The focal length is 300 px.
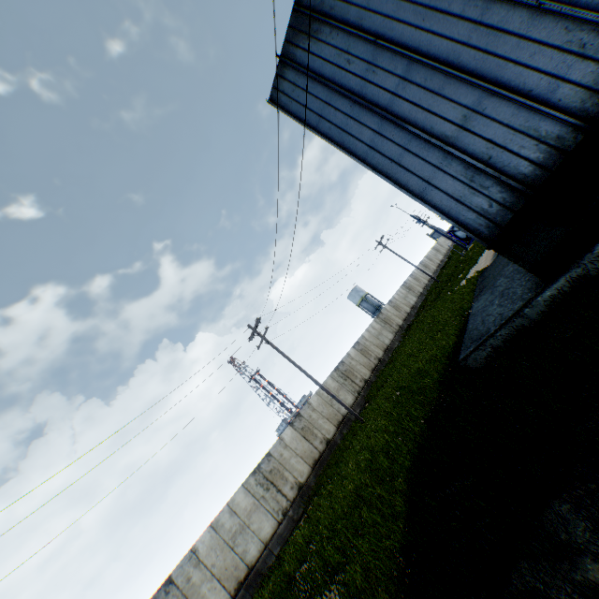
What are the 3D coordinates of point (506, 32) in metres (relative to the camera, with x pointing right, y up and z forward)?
(4.54, 5.85, 6.55)

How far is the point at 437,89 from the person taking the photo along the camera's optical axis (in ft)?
25.3

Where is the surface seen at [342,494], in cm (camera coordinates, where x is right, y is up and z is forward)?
(161, -736, 1129)

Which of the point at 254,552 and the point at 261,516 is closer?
the point at 254,552

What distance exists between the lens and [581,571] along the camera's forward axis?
3170 millimetres

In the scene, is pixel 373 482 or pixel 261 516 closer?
pixel 373 482

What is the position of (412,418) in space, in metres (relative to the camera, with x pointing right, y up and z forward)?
(3.82, -4.04, 10.15)

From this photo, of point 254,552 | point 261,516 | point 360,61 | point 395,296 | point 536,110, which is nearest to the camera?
point 536,110

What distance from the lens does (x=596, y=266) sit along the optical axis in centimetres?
645

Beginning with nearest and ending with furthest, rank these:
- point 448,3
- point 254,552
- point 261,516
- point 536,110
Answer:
point 536,110 < point 448,3 < point 254,552 < point 261,516

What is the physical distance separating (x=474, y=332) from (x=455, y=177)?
4780 millimetres

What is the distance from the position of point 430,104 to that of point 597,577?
932 cm

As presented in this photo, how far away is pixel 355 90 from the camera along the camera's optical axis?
9.20 metres

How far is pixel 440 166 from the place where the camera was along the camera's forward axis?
806 centimetres

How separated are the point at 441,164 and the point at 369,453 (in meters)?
10.9

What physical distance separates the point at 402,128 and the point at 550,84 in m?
3.24

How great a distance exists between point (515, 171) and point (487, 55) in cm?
271

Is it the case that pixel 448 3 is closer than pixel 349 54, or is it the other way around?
pixel 448 3

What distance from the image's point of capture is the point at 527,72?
648cm

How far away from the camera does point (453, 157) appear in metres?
7.81

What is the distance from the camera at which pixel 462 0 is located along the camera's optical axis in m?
6.95

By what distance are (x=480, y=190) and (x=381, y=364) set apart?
23.4 m

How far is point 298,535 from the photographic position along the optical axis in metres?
12.8
